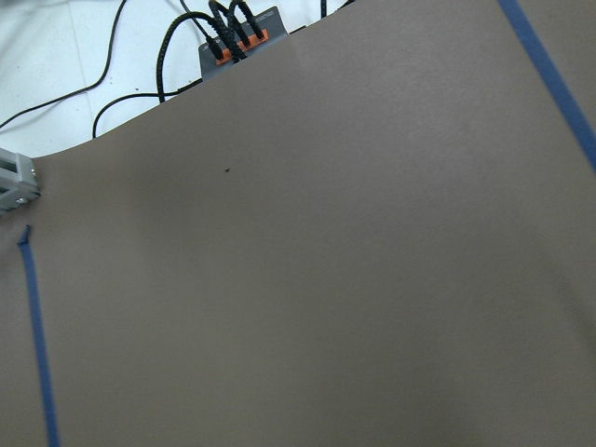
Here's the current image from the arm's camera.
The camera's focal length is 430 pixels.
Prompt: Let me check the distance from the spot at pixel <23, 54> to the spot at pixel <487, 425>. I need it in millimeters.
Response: About 652 mm

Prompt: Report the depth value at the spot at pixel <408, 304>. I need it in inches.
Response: About 10.1 in

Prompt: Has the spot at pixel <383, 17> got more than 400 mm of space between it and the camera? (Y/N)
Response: N

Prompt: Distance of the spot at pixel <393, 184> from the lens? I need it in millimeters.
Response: About 276 mm

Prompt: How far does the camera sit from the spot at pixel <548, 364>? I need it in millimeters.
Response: About 232 mm

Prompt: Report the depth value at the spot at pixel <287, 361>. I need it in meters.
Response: About 0.270 m

